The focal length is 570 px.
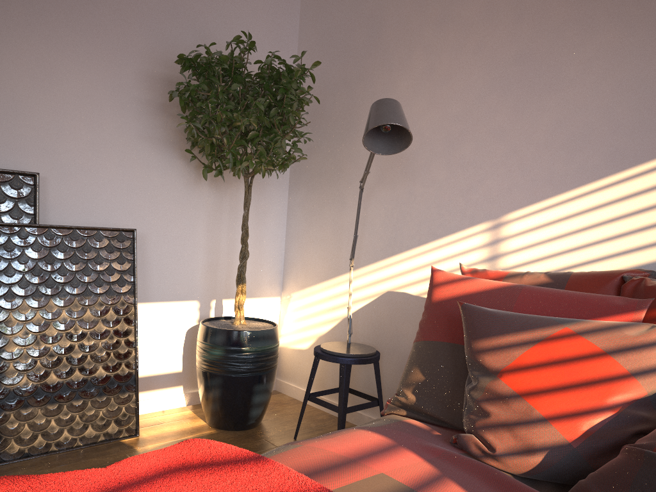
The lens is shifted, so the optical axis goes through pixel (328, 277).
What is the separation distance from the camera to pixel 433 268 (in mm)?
2177

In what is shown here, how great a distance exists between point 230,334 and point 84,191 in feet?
3.26

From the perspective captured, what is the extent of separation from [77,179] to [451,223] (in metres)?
1.82

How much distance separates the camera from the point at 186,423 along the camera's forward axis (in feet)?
9.87

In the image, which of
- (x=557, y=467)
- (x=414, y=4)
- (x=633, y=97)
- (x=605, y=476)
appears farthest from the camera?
(x=414, y=4)

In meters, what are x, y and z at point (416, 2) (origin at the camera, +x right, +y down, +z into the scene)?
(0.44, -1.38, 2.85)

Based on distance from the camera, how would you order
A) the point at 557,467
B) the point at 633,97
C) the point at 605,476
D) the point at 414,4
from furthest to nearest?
1. the point at 414,4
2. the point at 633,97
3. the point at 557,467
4. the point at 605,476

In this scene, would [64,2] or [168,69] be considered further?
[168,69]

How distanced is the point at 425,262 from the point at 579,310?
42.7 inches

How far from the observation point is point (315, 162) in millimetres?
3420

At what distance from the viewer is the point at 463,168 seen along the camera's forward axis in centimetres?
265

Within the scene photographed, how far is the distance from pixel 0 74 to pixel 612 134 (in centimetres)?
256

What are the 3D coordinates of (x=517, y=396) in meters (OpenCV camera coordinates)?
(0.50, 0.32, 1.51)

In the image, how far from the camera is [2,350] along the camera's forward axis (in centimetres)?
240

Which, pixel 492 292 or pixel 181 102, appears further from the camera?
pixel 181 102

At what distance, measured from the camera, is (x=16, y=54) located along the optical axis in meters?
2.51

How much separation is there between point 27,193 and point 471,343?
2.03 meters

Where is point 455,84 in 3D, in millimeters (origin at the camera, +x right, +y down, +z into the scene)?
(604, -909, 2679)

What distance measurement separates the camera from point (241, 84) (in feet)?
9.09

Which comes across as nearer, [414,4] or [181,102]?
[181,102]

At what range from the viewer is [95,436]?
2.66 metres

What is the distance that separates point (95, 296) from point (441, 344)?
65.6 inches

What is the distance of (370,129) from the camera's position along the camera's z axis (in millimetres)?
2139
